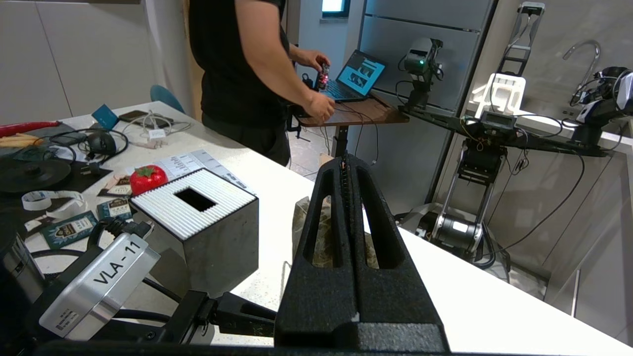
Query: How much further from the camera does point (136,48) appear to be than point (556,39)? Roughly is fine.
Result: ~0.5 m
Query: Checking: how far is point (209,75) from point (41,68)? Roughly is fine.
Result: ~1.3 m
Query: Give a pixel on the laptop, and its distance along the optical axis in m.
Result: (353,76), 1.7 m
